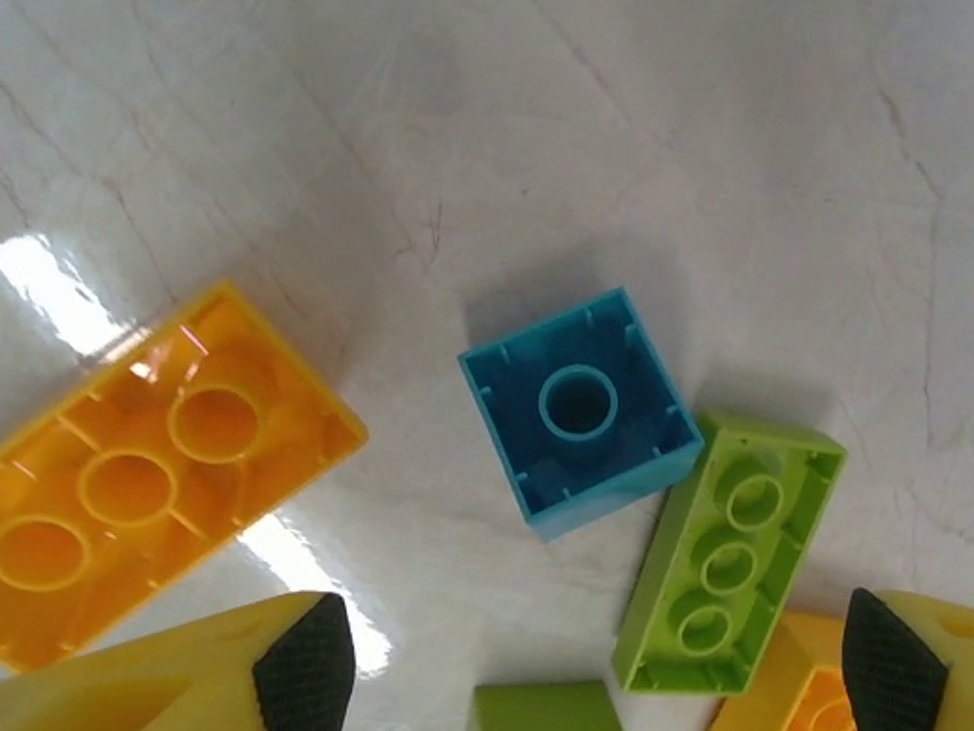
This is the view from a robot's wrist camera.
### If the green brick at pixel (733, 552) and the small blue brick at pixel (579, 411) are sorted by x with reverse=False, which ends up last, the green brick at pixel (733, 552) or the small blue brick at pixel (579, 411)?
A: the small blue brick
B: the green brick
B

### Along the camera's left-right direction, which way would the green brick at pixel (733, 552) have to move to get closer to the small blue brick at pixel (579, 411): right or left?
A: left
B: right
A

